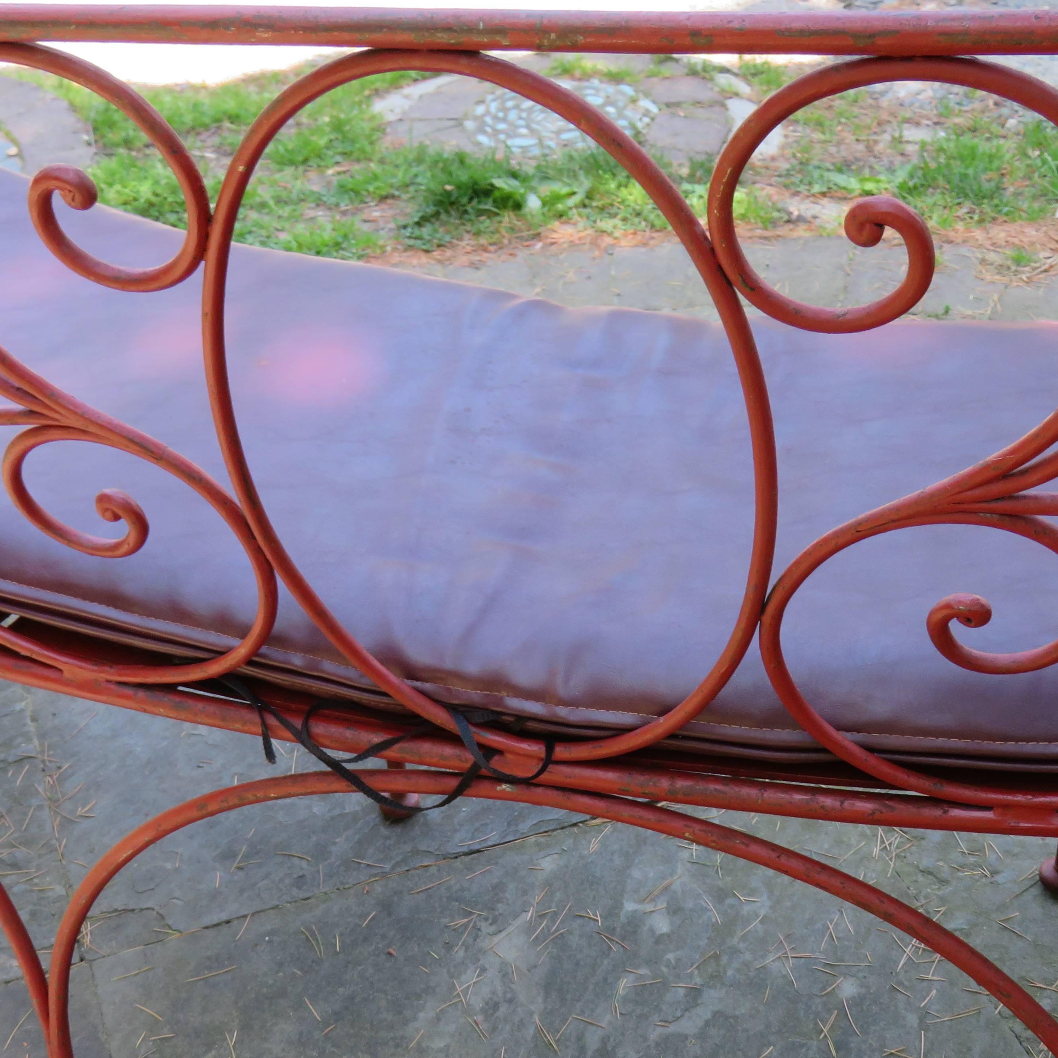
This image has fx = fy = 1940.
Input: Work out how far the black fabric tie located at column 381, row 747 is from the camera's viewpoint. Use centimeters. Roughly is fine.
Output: About 134 centimeters.
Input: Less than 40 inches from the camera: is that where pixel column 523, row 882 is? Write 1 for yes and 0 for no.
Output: 0
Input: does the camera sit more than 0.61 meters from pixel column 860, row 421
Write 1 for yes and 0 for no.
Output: 1
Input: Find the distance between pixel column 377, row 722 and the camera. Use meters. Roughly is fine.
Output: The depth is 1.35 meters.
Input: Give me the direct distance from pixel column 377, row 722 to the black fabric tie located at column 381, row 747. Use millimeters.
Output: Looks like 22 millimeters.
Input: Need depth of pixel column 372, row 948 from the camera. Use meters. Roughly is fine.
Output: Around 1.75 meters.
